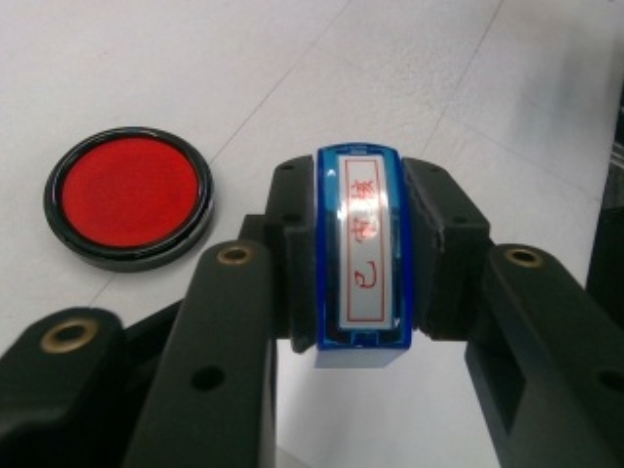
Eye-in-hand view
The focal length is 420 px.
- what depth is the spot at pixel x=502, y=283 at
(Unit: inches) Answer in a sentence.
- The scene depth at the spot at pixel x=502, y=283 is 2.8 inches.
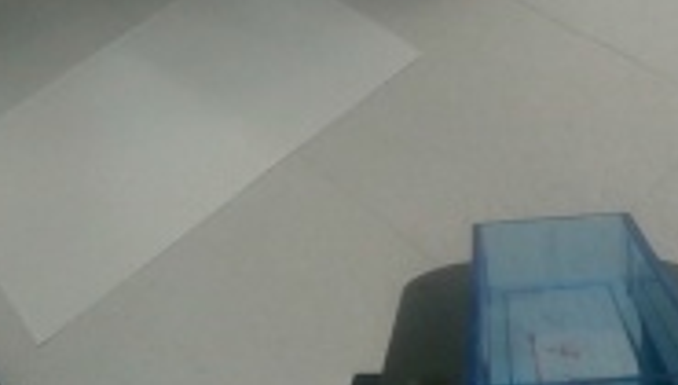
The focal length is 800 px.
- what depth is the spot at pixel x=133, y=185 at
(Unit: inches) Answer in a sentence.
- The scene depth at the spot at pixel x=133, y=185 is 10.8 inches.
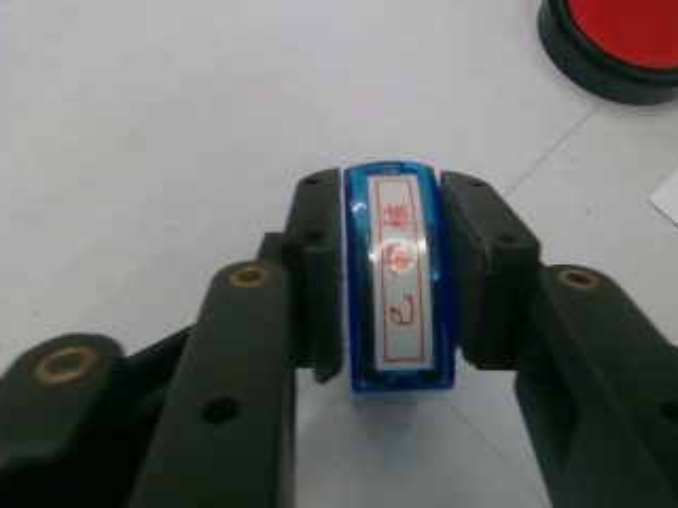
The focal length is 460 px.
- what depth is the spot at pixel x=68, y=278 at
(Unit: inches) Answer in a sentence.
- The scene depth at the spot at pixel x=68, y=278 is 5.6 inches.
